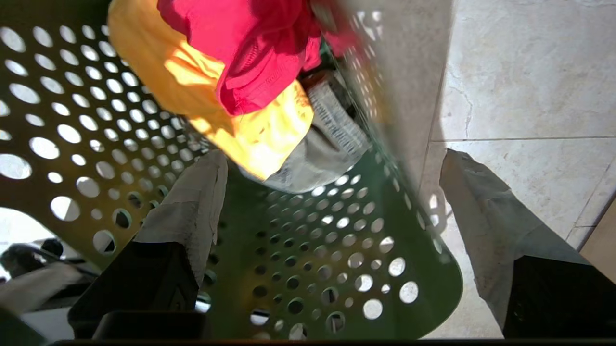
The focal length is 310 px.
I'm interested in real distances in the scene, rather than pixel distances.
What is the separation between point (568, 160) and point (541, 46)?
9.00 inches

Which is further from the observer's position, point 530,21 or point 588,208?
point 588,208

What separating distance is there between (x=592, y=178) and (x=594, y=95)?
0.172 meters

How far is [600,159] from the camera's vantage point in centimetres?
55.2

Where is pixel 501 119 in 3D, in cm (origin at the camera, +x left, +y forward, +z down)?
(-31.6, 51.0, -9.4)

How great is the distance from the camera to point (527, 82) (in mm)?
479

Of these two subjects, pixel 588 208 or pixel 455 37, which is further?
pixel 588 208

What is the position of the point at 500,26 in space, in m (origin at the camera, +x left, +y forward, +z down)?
(-0.269, 0.434, -0.213)

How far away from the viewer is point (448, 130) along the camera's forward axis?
519 mm

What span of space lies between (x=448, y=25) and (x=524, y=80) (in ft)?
0.516

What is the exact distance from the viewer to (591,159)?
1.811 ft

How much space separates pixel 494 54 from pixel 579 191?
13.62 inches

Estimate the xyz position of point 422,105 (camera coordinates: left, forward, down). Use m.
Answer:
(-0.178, 0.494, -0.112)

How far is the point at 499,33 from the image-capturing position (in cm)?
44.0

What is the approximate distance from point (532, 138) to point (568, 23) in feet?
0.587

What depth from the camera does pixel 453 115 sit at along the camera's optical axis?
505 mm

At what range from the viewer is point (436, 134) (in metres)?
0.522

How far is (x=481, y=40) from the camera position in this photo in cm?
44.4

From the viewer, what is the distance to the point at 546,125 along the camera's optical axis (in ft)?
1.696

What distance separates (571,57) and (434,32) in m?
0.218
